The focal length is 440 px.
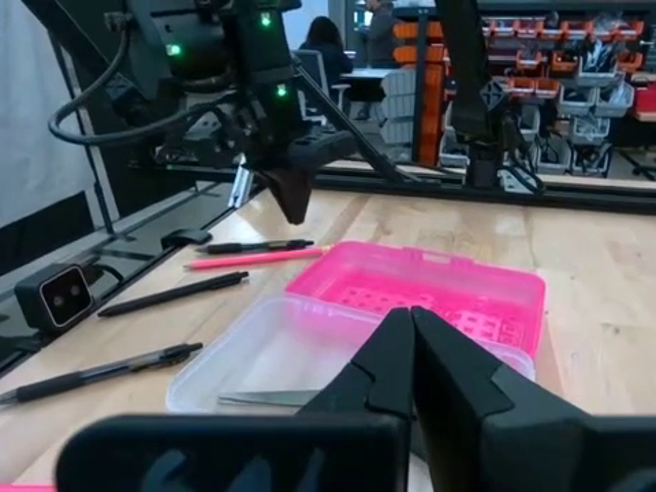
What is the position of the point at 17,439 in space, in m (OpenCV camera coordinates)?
(-0.204, 0.128, 0.309)

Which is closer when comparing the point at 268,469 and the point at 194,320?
the point at 268,469

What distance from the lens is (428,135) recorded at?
238.6cm

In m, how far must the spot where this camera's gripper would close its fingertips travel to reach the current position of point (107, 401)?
0.304

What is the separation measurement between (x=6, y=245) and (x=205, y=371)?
2.121m

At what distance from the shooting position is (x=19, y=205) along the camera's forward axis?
2023 millimetres

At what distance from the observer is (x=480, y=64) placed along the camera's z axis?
1.872 ft

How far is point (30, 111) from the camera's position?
2.010 metres

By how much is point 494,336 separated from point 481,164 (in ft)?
1.215

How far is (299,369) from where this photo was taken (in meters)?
0.347

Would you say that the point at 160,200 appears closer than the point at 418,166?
No

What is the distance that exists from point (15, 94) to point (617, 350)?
2.324 m

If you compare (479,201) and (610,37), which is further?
(610,37)

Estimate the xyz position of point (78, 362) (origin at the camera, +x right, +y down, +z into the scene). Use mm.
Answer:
(-201, 95, 376)

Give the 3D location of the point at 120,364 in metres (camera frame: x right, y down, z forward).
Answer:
(-0.162, 0.093, 0.362)

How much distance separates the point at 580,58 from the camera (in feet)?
5.825

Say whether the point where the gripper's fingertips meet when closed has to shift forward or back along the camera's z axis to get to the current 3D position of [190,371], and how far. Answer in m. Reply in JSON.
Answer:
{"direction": "forward", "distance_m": 0.199}

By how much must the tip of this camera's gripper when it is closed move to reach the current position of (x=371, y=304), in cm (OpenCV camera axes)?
(2.2, 3.7, 31.6)

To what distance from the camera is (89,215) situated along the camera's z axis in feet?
7.848

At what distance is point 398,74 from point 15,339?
236.4 centimetres

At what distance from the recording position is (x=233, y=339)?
0.342 metres

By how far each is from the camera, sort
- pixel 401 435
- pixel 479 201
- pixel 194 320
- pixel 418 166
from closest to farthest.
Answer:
pixel 401 435 → pixel 194 320 → pixel 479 201 → pixel 418 166

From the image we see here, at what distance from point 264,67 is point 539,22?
191.0 centimetres

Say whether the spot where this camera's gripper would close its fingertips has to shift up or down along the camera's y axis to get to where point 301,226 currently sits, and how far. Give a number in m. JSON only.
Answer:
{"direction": "up", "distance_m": 0.046}

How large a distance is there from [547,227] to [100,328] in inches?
21.12

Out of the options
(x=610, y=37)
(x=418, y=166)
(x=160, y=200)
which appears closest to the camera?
(x=418, y=166)

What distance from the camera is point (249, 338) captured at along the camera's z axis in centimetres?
35.7
